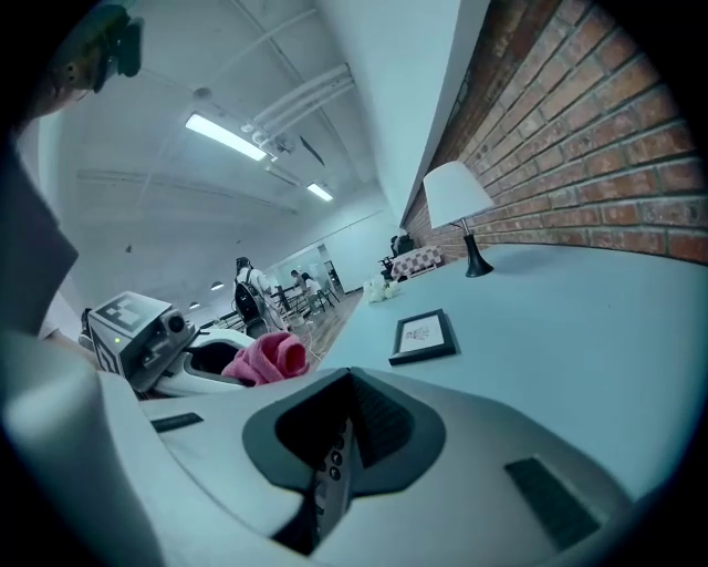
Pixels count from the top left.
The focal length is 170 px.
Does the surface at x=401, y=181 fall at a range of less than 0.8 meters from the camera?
no
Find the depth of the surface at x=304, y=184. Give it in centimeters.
It's 297.1 centimeters away.
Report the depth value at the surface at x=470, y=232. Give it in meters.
Approximately 0.951 meters.
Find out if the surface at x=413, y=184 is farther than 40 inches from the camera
yes
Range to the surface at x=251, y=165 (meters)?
2.292 meters.
